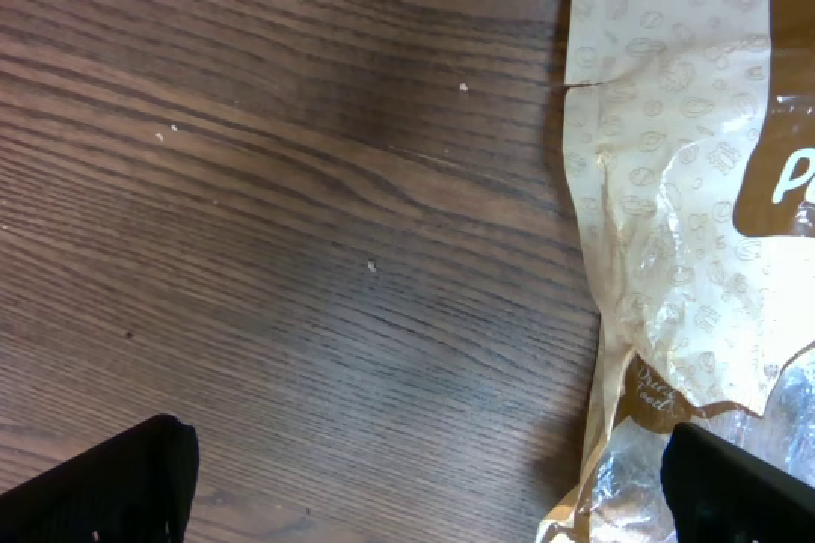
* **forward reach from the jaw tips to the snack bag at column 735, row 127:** 44 mm
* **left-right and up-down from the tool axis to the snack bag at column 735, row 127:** right 72 mm, then up 53 mm
